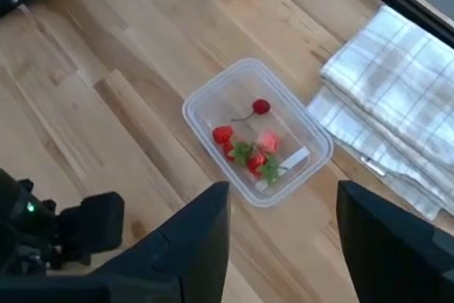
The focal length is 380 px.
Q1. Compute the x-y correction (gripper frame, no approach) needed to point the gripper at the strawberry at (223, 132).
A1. 0.048 m to the left; 0.119 m down

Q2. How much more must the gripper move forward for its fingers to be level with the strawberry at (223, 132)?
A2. 0.369 m

